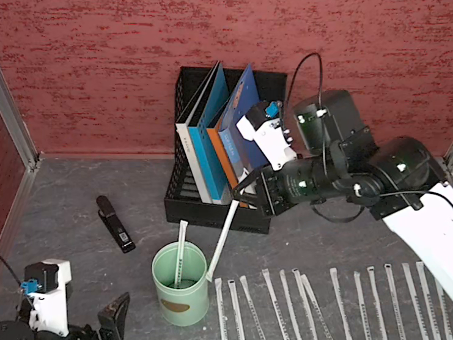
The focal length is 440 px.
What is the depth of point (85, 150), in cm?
126.0
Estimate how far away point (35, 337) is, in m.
0.55
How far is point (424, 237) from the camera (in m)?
0.46
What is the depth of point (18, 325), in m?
0.47
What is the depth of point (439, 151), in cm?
125.3
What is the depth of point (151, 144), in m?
1.24
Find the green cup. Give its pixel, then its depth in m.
(184, 306), 0.859 m
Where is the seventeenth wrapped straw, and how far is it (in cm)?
(184, 225), 85.4 cm
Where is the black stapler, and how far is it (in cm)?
(107, 212), 106.9 cm
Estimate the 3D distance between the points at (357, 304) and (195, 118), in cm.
52.7
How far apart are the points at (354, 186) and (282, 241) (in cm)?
60.1
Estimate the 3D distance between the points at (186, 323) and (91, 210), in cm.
39.2
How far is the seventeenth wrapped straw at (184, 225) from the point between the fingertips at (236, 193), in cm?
21.5
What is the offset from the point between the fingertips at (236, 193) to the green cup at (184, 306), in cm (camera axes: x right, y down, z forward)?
-9.4, 21.6, 18.9
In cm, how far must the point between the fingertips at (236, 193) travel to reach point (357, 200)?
23.0
